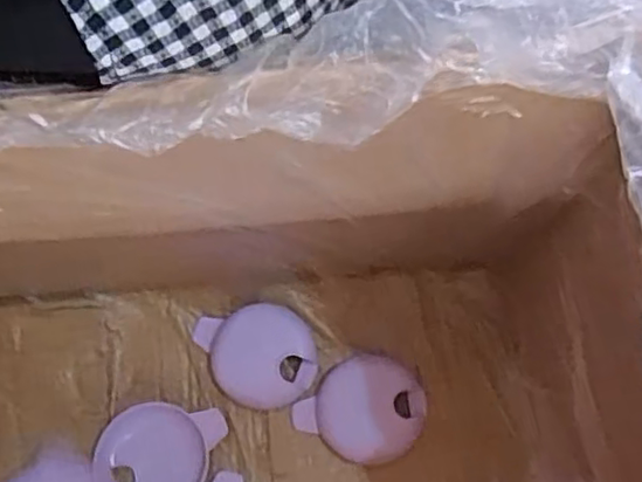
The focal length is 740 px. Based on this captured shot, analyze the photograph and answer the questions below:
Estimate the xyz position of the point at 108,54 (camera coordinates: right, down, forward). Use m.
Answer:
(-0.078, -0.068, 0.268)

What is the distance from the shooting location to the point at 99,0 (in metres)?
0.247

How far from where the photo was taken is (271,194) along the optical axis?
439mm

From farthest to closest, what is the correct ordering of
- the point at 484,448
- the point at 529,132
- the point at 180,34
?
the point at 484,448, the point at 529,132, the point at 180,34

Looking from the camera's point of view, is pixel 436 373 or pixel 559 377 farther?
pixel 436 373

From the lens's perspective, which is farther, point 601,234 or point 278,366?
point 278,366

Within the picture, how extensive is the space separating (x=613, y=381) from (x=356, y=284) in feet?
0.747

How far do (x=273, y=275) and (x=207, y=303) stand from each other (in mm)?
62

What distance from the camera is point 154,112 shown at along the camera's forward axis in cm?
29.4

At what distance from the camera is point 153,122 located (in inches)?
11.56

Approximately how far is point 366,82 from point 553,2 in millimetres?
74

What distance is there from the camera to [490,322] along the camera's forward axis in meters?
0.625

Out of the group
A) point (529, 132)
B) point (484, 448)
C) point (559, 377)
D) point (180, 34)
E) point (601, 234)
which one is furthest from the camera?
point (484, 448)

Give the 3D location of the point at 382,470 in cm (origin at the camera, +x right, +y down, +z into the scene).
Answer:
(5.0, 18.6, 60.1)

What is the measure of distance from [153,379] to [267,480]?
0.415ft

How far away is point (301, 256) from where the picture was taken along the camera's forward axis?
59.6 centimetres

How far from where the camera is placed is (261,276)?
62.5 cm

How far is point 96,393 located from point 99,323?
0.059m

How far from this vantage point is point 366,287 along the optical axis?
0.626 metres

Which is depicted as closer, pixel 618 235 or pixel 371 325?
pixel 618 235

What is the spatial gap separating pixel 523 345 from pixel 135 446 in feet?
1.071

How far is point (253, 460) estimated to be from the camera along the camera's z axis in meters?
0.607

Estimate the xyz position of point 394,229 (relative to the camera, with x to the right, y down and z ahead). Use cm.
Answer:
(5.4, -0.8, 54.5)
